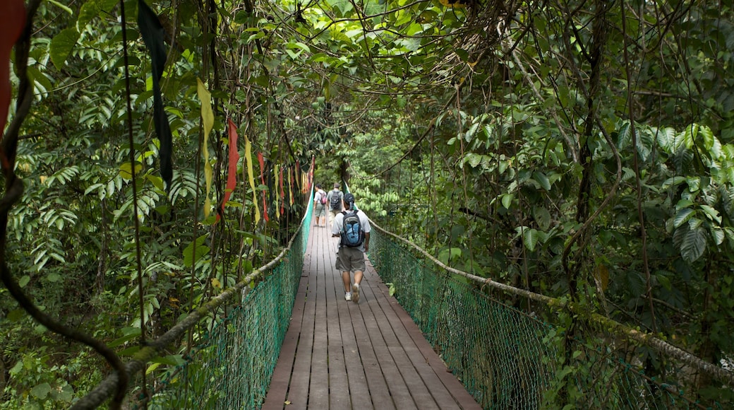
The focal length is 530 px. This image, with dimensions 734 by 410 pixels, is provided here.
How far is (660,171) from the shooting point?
8.95ft

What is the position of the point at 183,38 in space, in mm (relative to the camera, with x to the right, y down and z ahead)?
(-601, -545, 1744)

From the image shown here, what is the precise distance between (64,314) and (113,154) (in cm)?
205

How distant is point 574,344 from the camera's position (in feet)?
6.79

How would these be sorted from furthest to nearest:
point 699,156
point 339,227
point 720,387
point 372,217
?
point 372,217
point 339,227
point 720,387
point 699,156

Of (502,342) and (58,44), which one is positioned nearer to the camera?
(58,44)

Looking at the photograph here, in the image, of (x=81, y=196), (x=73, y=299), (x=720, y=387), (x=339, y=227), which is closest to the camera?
(x=720, y=387)

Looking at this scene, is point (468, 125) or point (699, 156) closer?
point (699, 156)

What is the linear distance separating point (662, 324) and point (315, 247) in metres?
8.66

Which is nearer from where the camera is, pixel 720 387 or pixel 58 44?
pixel 58 44

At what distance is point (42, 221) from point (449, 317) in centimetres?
274

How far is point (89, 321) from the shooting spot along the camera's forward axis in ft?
14.5

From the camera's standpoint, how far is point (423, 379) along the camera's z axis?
10.9ft

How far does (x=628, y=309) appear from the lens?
11.2ft

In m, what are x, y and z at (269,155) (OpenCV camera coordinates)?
(-0.69, -0.36, 3.80)

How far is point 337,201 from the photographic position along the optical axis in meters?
7.52

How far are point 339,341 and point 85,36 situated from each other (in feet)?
8.98

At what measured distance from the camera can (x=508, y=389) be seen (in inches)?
103

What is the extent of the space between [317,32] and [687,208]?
2243 mm

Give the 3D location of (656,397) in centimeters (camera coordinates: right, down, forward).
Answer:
(92, 61, 169)

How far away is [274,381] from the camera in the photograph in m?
3.22

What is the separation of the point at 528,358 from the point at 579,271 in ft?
1.48

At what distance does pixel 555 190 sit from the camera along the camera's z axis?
2.93 m
